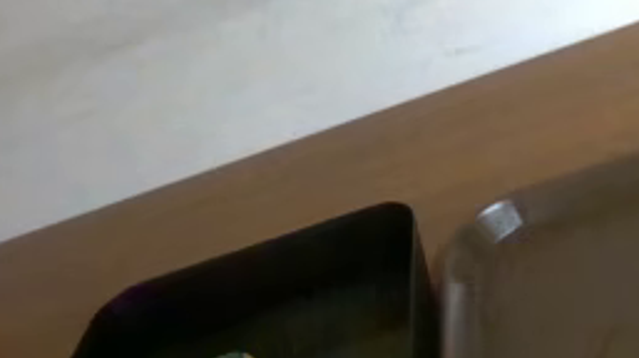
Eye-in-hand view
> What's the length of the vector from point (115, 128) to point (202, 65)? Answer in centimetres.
9.6 cm
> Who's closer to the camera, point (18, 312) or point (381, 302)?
Point (381, 302)
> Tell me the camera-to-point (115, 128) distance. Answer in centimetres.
69.2 cm
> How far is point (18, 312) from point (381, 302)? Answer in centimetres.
31.6 cm
